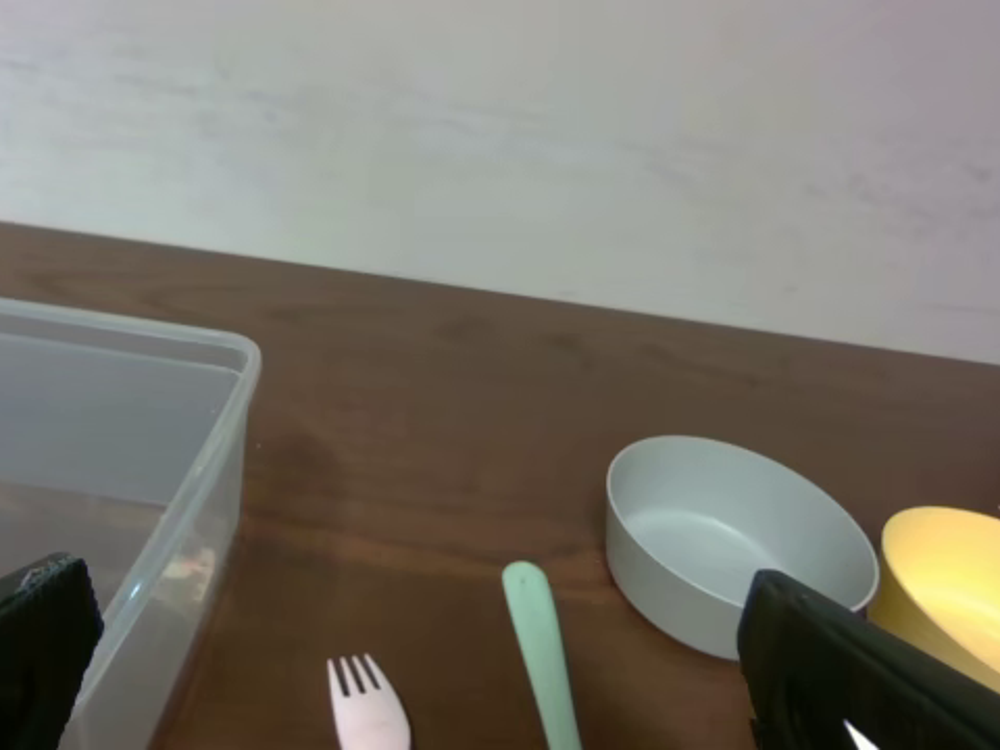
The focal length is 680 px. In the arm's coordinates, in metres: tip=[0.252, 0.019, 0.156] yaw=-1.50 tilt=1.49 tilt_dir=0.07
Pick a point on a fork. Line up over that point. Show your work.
Fork: at (365, 709)
Spot straight below the gripper: below the image
Gap right in the image ~ -0.007 m
Gap up in the image ~ 0.092 m
Image right, in the arm's axes = (cos(yaw), sin(yaw)) = (cos(-1.50), sin(-1.50)) = (0.071, -0.997)
Image up, in the arm's axes = (-sin(yaw), cos(yaw)) = (0.997, 0.071)
Move = gap right * image right + gap up * image up = -0.007 * (0.071, -0.997) + 0.092 * (0.997, 0.071) = (0.091, 0.014) m
Goal = tip + move = (0.252, 0.019) + (0.091, 0.014) = (0.343, 0.033) m
Length of the move = sqrt(0.091**2 + 0.014**2) = 0.092 m
Lined up to begin with (within 0.02 m)? 0.092 >= 0.02, so no
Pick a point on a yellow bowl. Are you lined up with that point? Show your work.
Yellow bowl: at (978, 601)
Spot straight below the gripper: below the image
Gap right in the image ~ 0.293 m
Gap up in the image ~ 0.173 m
Image right, in the arm's axes = (cos(yaw), sin(yaw)) = (cos(-1.50), sin(-1.50)) = (0.071, -0.997)
Image up, in the arm's axes = (-sin(yaw), cos(yaw)) = (0.997, 0.071)
Move = gap right * image right + gap up * image up = 0.293 * (0.071, -0.997) + 0.173 * (0.997, 0.071) = (0.193, -0.280) m
Goal = tip + move = (0.252, 0.019) + (0.193, -0.280) = (0.445, -0.261) m
Length of the move = sqrt(0.193**2 + (-0.280)**2) = 0.340 m
Lined up (within 0.02 m)? 0.340 >= 0.02, so no
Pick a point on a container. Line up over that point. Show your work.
Container: at (717, 517)
Spot straight below the gripper: below the image
Gap right in the image ~ 0.177 m
Gap up in the image ~ 0.217 m
Image right, in the arm's axes = (cos(yaw), sin(yaw)) = (cos(-1.50), sin(-1.50)) = (0.071, -0.997)
Image up, in the arm's axes = (-sin(yaw), cos(yaw)) = (0.997, 0.071)
Move = gap right * image right + gap up * image up = 0.177 * (0.071, -0.997) + 0.217 * (0.997, 0.071) = (0.229, -0.161) m
Goal = tip + move = (0.252, 0.019) + (0.229, -0.161) = (0.481, -0.142) m
Length of the move = sqrt(0.229**2 + (-0.161)**2) = 0.280 m
Lined up to begin with (within 0.02 m)? 0.280 >= 0.02, so no
